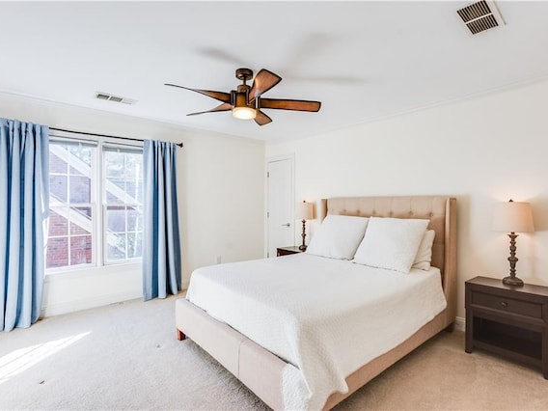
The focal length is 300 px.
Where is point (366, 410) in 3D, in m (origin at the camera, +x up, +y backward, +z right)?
(-1.27, -1.88, 0.57)

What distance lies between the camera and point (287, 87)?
9.41 ft

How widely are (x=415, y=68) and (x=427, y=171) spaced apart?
1.30 meters

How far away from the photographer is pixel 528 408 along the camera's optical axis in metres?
1.93

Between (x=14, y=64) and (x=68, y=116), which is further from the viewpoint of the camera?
(x=68, y=116)

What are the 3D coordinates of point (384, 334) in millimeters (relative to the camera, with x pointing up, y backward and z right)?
(-885, -2089, 758)

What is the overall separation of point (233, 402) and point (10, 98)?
3619 mm

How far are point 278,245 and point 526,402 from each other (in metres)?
3.69

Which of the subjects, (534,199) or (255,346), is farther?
(534,199)

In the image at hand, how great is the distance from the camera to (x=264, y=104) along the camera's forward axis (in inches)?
101

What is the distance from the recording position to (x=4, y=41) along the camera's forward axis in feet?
6.79

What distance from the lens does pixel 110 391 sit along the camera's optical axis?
2073 mm

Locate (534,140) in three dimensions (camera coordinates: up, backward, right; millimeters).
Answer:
(571, -2685, 2283)

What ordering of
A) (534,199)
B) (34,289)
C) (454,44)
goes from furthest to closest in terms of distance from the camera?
1. (34,289)
2. (534,199)
3. (454,44)

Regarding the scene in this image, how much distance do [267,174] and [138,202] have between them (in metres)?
2.26

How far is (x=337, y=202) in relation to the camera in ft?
13.7

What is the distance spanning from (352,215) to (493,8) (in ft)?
8.44

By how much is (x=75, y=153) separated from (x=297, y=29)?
312cm

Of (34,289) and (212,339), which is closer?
(212,339)

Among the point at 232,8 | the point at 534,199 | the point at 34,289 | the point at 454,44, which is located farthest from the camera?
the point at 34,289

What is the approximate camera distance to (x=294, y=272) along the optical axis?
9.03 feet

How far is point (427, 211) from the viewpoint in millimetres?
3227

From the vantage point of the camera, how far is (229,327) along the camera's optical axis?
87.9 inches
